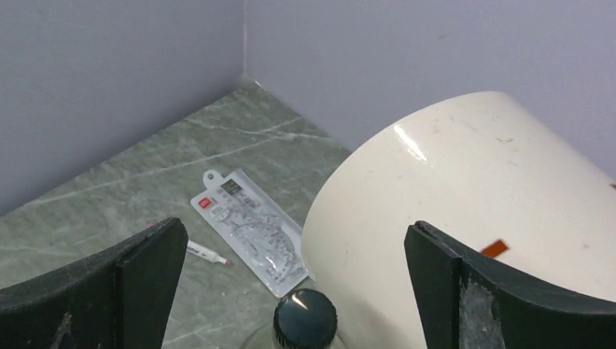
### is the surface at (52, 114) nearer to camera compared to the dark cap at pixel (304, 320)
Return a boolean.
false

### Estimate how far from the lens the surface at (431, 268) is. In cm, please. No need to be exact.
It's 12 cm away.

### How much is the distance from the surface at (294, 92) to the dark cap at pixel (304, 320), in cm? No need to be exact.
Just about 50 cm.

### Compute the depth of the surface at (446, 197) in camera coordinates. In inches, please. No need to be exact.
Maybe 10 in.

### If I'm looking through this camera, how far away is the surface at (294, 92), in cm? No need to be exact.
Maybe 64 cm.

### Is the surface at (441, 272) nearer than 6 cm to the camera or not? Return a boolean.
false

